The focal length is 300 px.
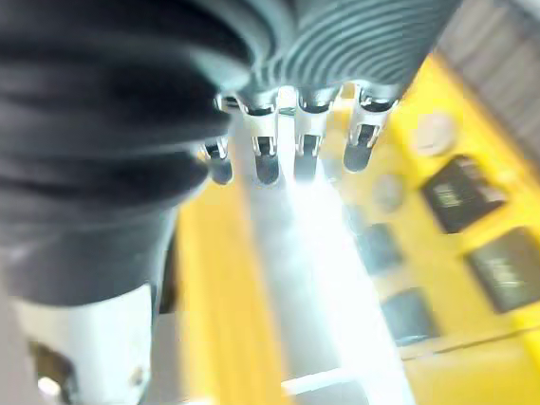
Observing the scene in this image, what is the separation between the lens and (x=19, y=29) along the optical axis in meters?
0.047

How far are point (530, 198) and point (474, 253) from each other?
0.485 feet

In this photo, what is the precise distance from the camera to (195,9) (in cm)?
5.5

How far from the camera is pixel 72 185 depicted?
0.060 m

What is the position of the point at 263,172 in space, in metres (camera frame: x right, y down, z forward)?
(-0.004, -0.019, 0.188)

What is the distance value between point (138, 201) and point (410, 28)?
76mm

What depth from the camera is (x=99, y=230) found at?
0.218 ft

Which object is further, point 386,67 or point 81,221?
point 386,67

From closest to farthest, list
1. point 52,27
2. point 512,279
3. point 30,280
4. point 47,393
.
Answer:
point 52,27, point 30,280, point 47,393, point 512,279

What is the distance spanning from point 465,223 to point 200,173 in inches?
28.74

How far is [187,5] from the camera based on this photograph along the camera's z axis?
5.5 cm

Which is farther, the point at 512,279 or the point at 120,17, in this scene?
the point at 512,279

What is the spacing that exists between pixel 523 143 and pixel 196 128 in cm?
71.0

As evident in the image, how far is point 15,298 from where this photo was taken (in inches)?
2.97

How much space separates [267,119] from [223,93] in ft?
0.238

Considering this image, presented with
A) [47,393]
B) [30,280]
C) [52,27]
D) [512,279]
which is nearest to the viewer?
[52,27]

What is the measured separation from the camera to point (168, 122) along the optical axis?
6.2cm

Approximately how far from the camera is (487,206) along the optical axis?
24.40 inches

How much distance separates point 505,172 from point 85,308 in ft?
2.393

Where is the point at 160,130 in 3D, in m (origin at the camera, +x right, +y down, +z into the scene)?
(-0.022, -0.014, 0.061)

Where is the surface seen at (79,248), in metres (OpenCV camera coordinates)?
(-0.044, 0.010, 0.068)

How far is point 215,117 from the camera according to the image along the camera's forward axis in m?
0.071
